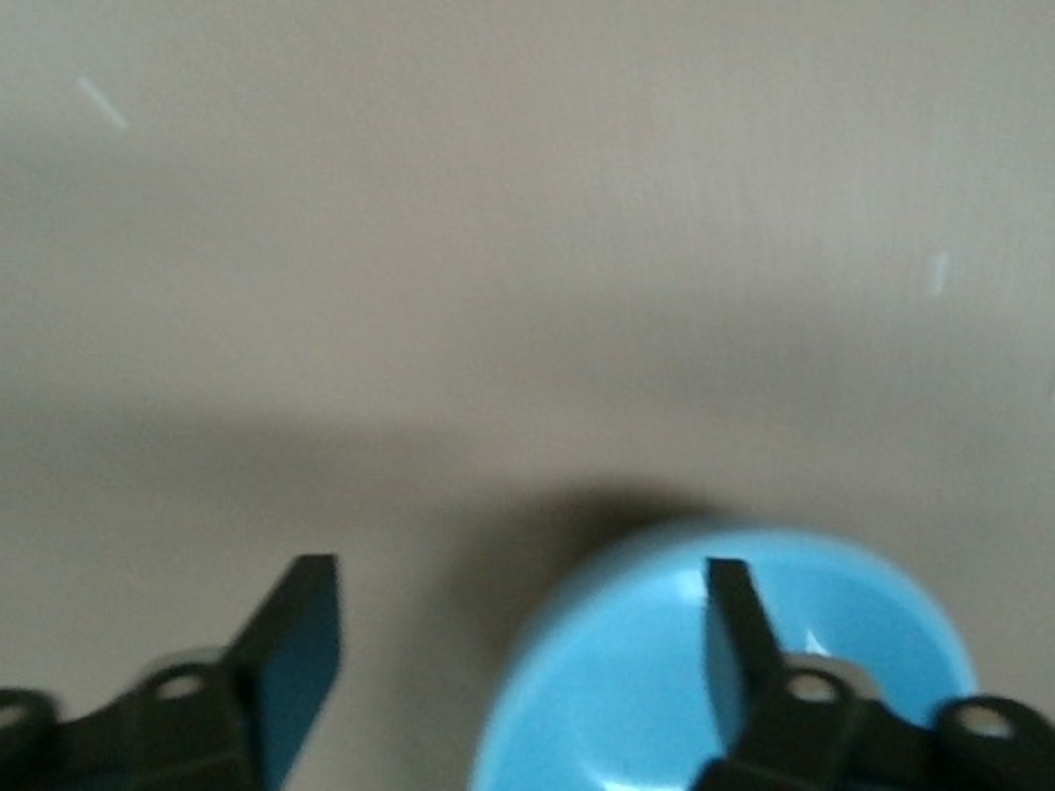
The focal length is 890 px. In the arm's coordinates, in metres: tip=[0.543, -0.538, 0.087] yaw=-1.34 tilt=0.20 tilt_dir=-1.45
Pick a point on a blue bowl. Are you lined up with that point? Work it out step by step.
Blue bowl: pixel (635, 746)
Going straight down, the gripper lands at: (476, 484)
Offset right in the picture ≈ 0.044 m
Offset up in the picture ≈ -0.084 m
Picture right, in the arm's axes = (cos(yaw), sin(yaw)) = (cos(-1.34), sin(-1.34)) = (0.229, -0.973)
Picture up, in the arm's axes = (-sin(yaw), cos(yaw)) = (0.973, 0.229)
Move = offset right * picture right + offset up * picture up = 0.044 * (0.229, -0.973) + (-0.084) * (0.973, 0.229) = (-0.072, -0.062) m
Goal = tip + move = (0.543, -0.538) + (-0.072, -0.062) = (0.471, -0.600) m
Length of the move = sqrt((-0.072)^2 + (-0.062)^2) = 0.095 m
Lined up (within 0.02 m)? 0.095 >= 0.02, so no
